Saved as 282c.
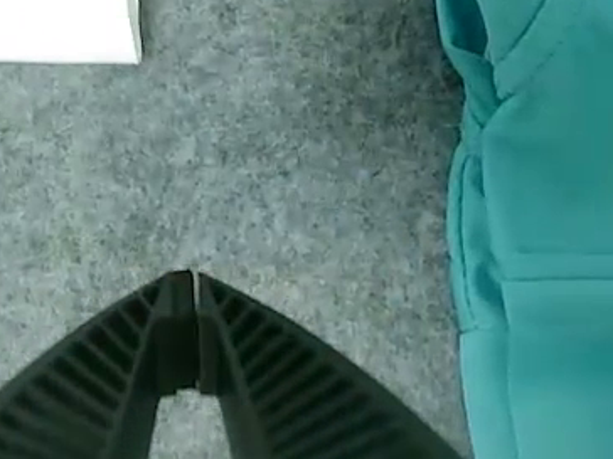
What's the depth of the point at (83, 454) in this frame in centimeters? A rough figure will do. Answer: Somewhere near 9 centimeters.
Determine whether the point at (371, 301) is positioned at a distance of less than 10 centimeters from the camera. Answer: No.
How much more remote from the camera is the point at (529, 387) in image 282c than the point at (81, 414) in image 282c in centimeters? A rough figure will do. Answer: Roughly 10 centimeters.
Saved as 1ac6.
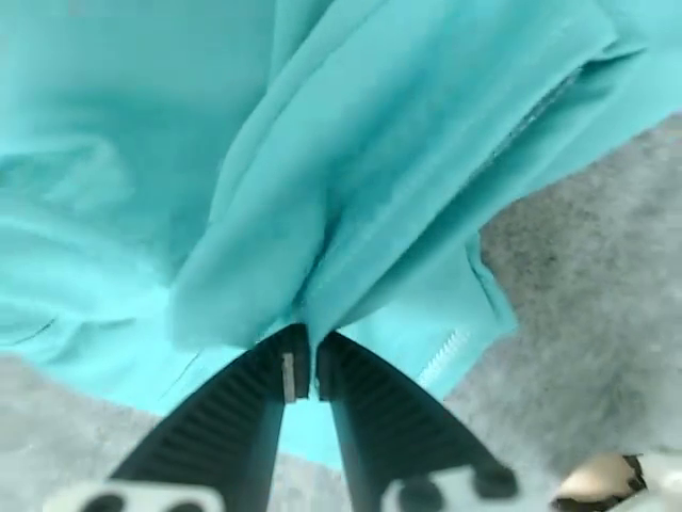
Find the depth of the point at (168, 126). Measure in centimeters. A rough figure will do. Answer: Somewhere near 14 centimeters.
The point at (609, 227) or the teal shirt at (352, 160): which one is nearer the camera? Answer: I'd say the teal shirt at (352, 160).
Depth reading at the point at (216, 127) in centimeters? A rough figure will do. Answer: Close to 15 centimeters.
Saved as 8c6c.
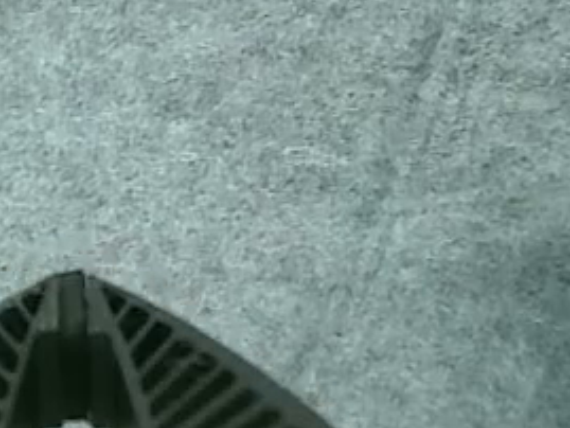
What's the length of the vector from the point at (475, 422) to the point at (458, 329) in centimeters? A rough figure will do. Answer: About 2 centimeters, straight-line.
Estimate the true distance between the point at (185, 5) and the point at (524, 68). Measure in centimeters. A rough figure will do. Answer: The distance is about 10 centimeters.
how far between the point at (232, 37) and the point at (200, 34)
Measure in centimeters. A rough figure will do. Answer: Estimated: 1 centimeter.
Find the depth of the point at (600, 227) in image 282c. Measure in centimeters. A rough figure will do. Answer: Close to 19 centimeters.
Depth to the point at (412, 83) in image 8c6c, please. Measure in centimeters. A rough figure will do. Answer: Around 27 centimeters.
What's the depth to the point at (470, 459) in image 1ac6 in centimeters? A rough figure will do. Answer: 8 centimeters from the camera.
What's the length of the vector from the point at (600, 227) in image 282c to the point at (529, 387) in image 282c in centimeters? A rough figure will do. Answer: Somewhere around 4 centimeters.
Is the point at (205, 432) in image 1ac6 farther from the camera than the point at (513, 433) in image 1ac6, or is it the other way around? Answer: The point at (513, 433) in image 1ac6 is the more distant one.
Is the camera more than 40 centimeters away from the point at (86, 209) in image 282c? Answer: No.
